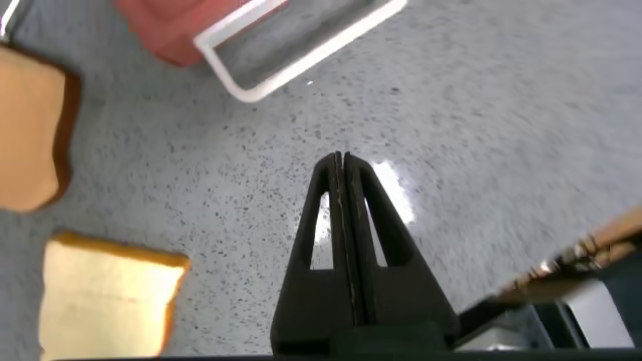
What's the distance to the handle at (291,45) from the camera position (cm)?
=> Approximately 26.7 cm.
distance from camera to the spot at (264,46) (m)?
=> Close to 0.265 m.
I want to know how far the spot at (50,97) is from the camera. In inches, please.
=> Approximately 9.0 in.
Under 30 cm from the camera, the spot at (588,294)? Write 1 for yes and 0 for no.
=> 0
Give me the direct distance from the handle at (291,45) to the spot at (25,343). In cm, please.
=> approx 35.3 cm
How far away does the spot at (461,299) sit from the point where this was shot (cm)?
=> Somewhere near 33.9 cm.
